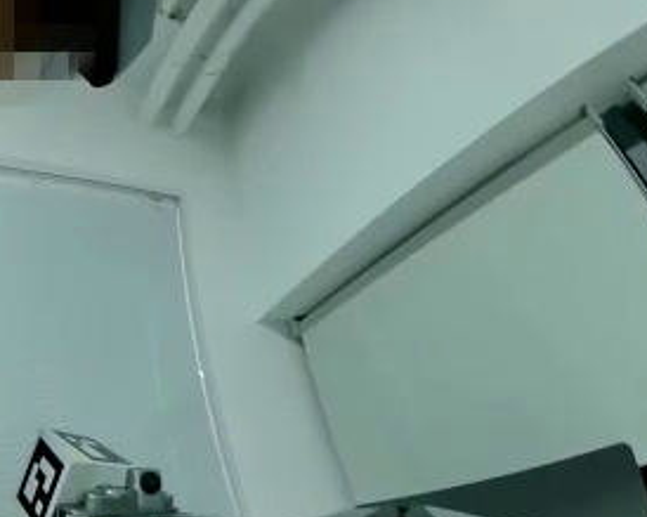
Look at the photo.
Prompt: Is pixel (164, 270) nearer the camera than pixel (258, 473) is? (yes/no)
Response: no

Prompt: Tell me which of pixel (353, 123) and pixel (164, 208) sits nearer to the lens.
Response: pixel (353, 123)

Prompt: Can you tell how far pixel (622, 249) is from the camera in inches?
Response: 25.4

Prompt: Which one's further back, pixel (454, 319) or pixel (305, 267)?
Response: pixel (305, 267)

Prompt: Give the 3D distance separating pixel (353, 123) and pixel (164, 208). I need it in inches.
Response: 33.4

